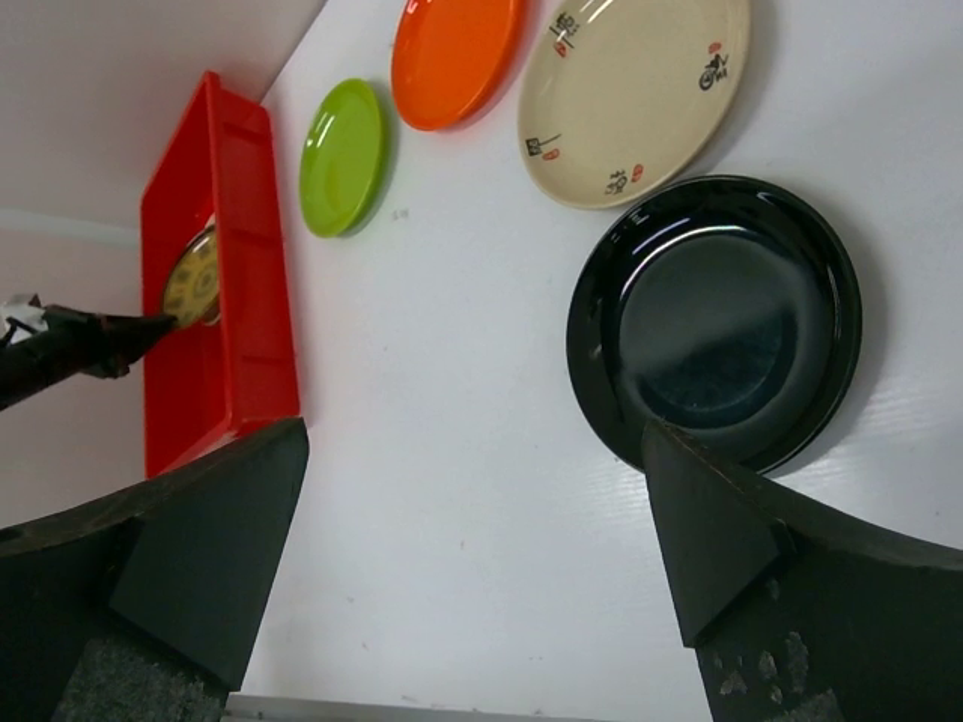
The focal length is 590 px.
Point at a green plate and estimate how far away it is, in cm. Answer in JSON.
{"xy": [346, 143], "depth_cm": 56.4}
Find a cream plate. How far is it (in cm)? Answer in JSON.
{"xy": [629, 78], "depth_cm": 33.9}
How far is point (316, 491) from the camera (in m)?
0.572
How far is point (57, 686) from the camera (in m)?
0.069
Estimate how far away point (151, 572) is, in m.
0.083
